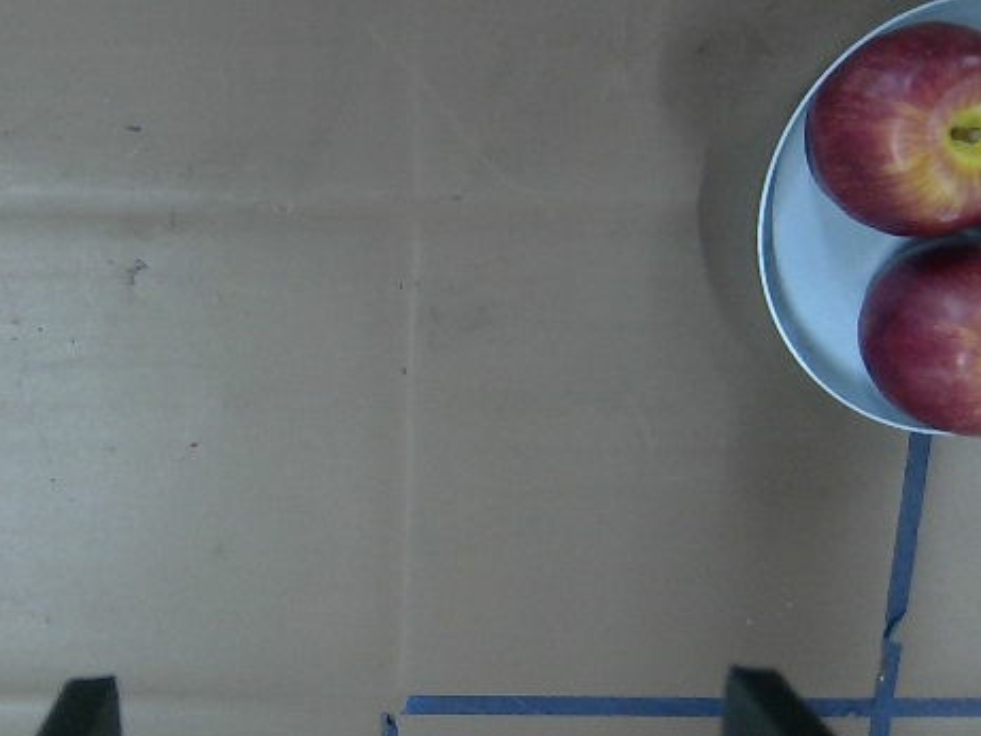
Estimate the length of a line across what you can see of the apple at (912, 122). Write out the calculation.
Real span ≈ 7.7 cm
Opposite edges: (912, 24), (912, 235)
Span in the image = 235 − 24 = 211 px
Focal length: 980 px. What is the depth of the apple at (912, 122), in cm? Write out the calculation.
Depth = focal length × real span ÷ span in the image = 980 × 7.7 ÷ 211 = 35.8 cm
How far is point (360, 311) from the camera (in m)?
0.431
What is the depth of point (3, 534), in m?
0.451
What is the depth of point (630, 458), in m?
0.443
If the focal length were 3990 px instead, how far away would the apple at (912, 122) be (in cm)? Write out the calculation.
Depth = focal length × real span ÷ span in the image = 3990 × 7.7 ÷ 211 = 145.6 cm
